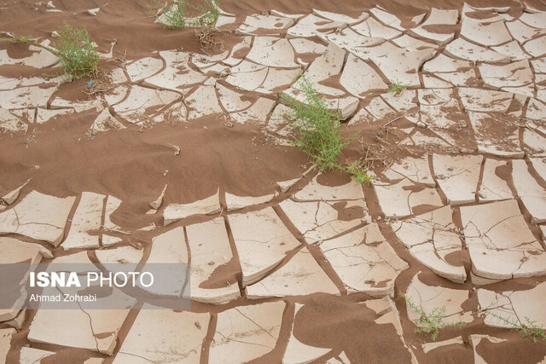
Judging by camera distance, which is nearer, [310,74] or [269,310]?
[269,310]

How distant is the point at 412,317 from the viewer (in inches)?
80.8

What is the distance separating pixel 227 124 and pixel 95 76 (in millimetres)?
1238

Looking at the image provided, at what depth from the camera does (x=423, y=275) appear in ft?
7.16

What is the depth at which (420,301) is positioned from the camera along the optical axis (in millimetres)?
2100

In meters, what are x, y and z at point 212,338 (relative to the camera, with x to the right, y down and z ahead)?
(-0.27, 0.72, 2.01)

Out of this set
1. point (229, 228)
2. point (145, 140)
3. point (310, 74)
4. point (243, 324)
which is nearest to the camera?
point (243, 324)

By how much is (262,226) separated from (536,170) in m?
1.72

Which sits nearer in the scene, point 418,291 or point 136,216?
point 418,291

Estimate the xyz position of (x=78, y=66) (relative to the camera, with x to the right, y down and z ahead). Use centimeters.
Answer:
(-151, -90, 344)

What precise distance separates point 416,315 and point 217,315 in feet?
3.05

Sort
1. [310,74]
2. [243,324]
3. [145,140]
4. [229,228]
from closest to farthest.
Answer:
[243,324] → [229,228] → [145,140] → [310,74]

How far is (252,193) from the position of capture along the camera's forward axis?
2637 millimetres

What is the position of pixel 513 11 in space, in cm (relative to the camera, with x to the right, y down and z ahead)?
(230, -164, 424)

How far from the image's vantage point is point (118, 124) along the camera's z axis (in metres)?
3.07

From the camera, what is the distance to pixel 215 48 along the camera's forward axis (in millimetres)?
3752

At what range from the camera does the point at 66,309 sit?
2137 millimetres

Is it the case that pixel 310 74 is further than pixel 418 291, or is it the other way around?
pixel 310 74

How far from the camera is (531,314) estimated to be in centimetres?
203

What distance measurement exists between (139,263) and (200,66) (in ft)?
6.05

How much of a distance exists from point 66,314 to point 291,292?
109cm

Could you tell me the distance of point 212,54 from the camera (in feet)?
12.1

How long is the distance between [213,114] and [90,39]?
1562 mm
